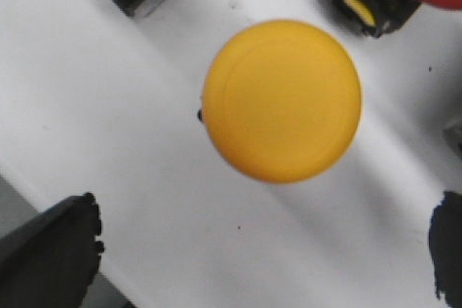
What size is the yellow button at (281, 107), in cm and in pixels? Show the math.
True size ≈ 3.8 cm
Edges: (281, 20), (281, 181)
Size in the image = 181 - 20 = 161 px
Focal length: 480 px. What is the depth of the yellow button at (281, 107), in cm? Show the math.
Depth = focal length × true size / size in the image = 480 × 3.8 / 161 = 11.3 cm
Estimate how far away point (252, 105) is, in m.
0.11
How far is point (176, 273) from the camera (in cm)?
18.9
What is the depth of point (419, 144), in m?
0.19
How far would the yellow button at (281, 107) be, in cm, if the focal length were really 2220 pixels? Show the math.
Depth = focal length × true size / size in the image = 2220 × 3.8 / 161 = 52.4 cm
